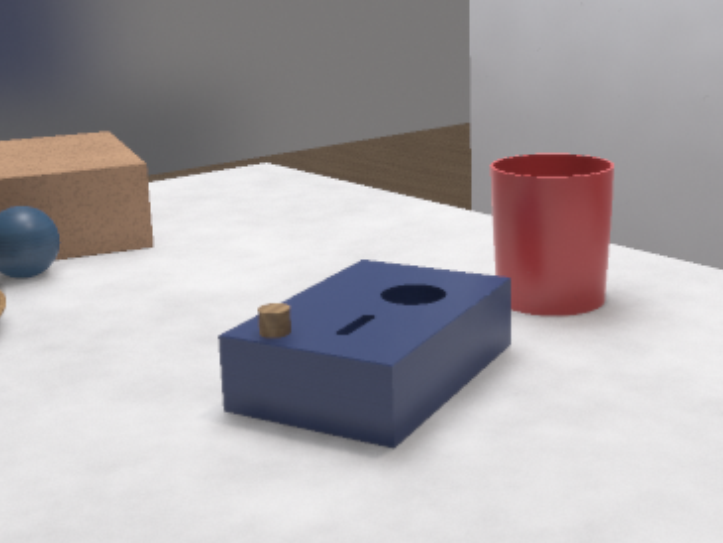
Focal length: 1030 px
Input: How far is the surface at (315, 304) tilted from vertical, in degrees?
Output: about 90 deg
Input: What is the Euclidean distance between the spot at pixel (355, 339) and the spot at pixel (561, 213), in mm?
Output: about 149 millimeters
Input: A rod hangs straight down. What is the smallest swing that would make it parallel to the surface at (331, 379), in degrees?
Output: about 0 deg
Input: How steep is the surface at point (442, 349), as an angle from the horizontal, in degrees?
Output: about 90 deg
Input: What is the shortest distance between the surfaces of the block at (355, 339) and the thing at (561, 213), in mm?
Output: about 42 millimeters
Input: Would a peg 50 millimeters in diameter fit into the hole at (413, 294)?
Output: no
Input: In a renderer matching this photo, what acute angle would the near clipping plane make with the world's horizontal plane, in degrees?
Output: about 73 deg
